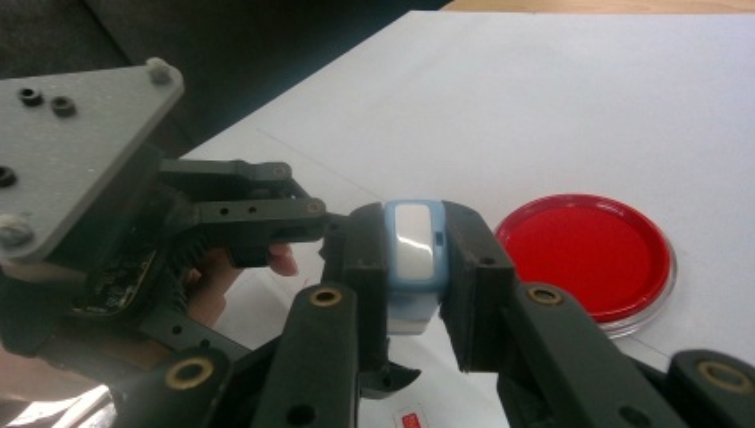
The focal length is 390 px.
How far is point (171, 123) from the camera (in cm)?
101.3
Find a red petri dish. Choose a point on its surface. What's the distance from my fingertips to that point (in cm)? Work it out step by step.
Where the fingertips would meet: at (407, 236), depth ≈ 11.2 cm
Red petri dish: at (581, 241), depth ≈ 18.8 cm
Forward = object depth − fingertip depth = 18.8 − 11.2 = 7.6 cm
Right of the fingertips ≈ 9.1 cm
Down from the fingertips ≈ 0.7 cm
Distance = √(forward² + right² + down²) = √(7.6² + 9.1² + 0.7²) = 11.9 cm
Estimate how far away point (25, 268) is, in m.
0.10
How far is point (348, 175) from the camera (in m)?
0.31
